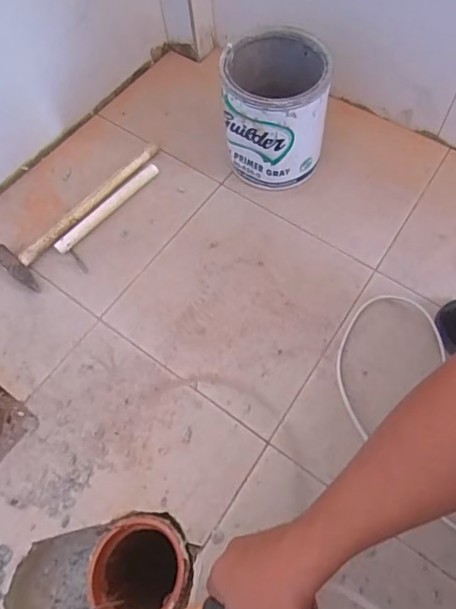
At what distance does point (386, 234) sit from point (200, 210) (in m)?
0.318

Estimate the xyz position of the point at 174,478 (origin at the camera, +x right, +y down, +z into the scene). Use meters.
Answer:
(-0.065, 0.212, 0.654)

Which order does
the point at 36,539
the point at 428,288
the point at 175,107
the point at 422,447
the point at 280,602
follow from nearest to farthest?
the point at 422,447 → the point at 280,602 → the point at 36,539 → the point at 428,288 → the point at 175,107

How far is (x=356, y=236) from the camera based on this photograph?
772 millimetres

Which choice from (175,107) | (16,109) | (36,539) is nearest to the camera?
(36,539)

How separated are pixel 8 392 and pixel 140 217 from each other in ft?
1.063

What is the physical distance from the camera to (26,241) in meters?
0.837

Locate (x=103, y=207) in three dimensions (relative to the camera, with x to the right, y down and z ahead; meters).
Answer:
(-0.211, -0.171, 0.820)

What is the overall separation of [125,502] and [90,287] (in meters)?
0.313

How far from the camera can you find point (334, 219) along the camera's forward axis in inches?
30.93

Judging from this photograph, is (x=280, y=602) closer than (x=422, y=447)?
No

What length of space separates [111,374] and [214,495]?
0.701ft

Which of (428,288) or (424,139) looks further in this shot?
(424,139)

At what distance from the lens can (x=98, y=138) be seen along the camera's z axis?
0.925 meters

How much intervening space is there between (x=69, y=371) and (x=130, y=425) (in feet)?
0.402

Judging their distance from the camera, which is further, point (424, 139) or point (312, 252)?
point (424, 139)

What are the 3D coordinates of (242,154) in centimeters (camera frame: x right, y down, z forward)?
(2.6, -25.9, 79.3)

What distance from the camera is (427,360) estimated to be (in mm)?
676

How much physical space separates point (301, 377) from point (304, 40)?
1.716 ft

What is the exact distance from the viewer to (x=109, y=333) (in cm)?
74.4

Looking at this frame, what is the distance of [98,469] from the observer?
670mm

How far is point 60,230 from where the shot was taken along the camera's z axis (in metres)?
0.803

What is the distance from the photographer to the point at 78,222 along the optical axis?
80.8 cm
